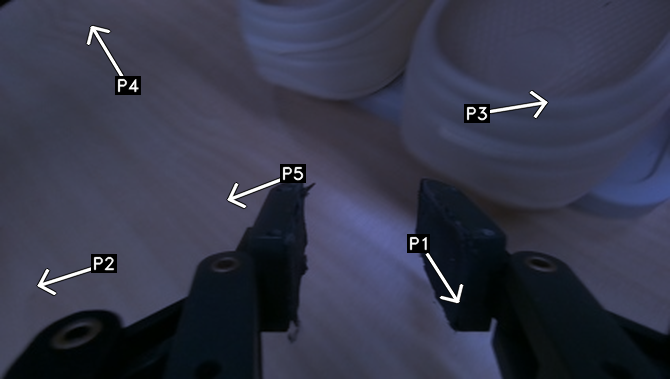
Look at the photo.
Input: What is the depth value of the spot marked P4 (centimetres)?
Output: 28.6 cm
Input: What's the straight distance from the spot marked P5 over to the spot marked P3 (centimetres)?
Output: 14.3 cm
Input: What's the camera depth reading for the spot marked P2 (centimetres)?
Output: 17.4 cm
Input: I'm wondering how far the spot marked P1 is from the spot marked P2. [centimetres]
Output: 20.4 cm
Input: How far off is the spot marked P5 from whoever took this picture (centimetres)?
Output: 17.7 cm
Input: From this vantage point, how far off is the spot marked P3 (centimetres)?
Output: 9.4 cm
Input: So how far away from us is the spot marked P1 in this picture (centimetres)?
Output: 7.7 cm
